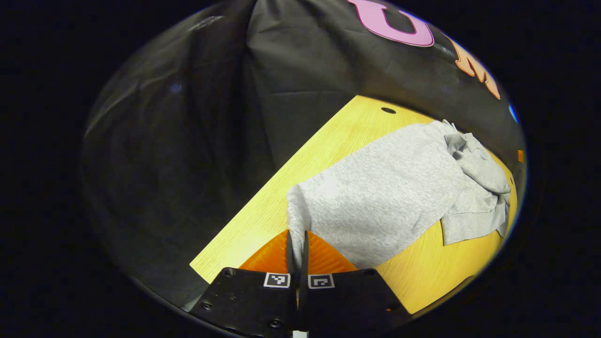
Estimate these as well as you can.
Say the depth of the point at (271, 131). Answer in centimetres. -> 68
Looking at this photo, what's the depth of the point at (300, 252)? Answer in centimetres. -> 10
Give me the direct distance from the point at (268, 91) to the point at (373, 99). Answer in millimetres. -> 432
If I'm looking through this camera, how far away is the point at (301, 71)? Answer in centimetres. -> 45
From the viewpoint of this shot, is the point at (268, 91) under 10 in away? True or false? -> false
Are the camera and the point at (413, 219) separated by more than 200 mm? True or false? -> false
